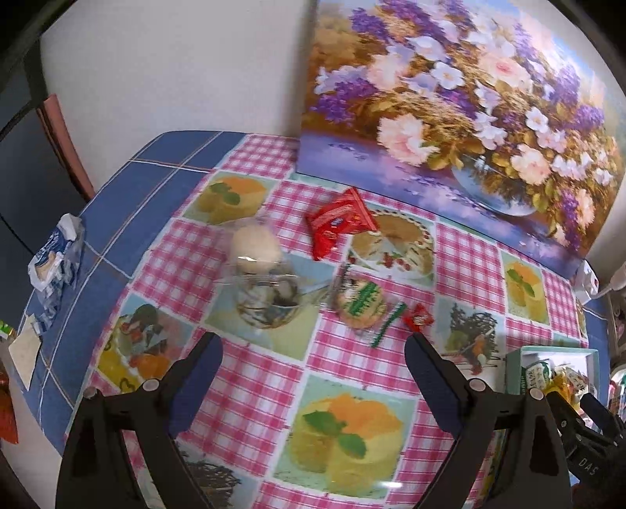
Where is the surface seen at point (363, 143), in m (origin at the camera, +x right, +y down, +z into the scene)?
(0.072, -0.176, 0.300)

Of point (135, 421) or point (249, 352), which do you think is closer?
point (135, 421)

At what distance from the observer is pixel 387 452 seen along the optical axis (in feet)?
0.563

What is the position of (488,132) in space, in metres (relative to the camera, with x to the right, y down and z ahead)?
(0.238, -0.183, 0.218)

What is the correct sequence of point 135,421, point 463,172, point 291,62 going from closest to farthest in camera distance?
point 135,421, point 463,172, point 291,62

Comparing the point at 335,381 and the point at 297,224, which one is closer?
the point at 335,381

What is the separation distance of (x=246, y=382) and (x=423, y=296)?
0.214m

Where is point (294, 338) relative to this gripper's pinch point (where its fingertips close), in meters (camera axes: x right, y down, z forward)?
(-0.017, 0.034, 0.102)

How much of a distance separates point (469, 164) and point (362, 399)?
0.325 meters

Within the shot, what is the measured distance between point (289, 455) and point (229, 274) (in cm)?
20.4

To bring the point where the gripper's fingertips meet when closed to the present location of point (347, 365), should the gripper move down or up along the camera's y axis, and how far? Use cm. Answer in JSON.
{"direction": "down", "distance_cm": 5.9}

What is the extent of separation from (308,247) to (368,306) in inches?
4.11

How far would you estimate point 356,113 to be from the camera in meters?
0.273

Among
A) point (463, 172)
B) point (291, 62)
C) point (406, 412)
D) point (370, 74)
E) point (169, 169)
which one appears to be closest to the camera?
point (406, 412)

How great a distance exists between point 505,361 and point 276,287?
0.992 ft

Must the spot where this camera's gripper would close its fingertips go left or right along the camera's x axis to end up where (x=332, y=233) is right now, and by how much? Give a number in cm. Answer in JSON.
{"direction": "right", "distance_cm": 2.2}

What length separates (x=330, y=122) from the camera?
0.962ft

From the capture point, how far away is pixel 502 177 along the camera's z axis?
247mm

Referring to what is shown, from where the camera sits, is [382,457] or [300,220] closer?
[382,457]

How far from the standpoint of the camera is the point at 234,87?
0.367m

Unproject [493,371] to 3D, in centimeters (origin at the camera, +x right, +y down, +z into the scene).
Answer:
(21.7, 12.3, 20.7)

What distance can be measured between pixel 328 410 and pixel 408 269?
18.4 cm

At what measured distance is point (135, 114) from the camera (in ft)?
1.480

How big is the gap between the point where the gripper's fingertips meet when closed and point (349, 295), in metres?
0.113

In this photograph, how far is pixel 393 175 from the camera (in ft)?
1.035

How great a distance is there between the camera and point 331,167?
1.115 feet

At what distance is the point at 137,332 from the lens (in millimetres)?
222
